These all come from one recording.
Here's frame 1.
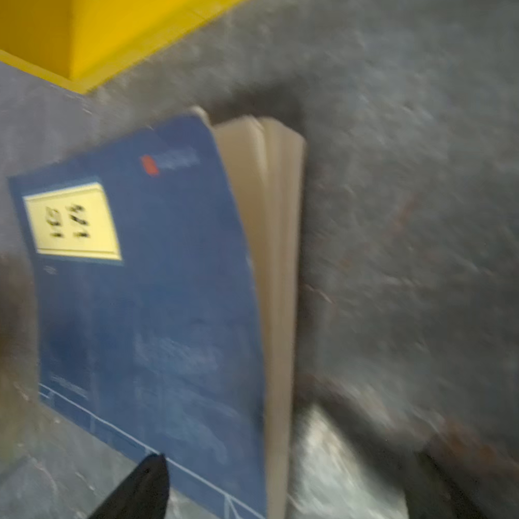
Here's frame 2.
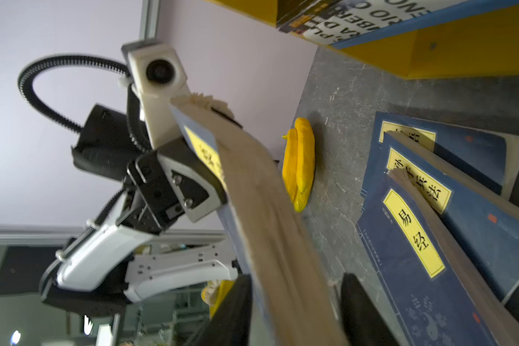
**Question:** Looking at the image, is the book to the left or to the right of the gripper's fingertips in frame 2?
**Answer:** right

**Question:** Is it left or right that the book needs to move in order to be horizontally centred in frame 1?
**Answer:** right

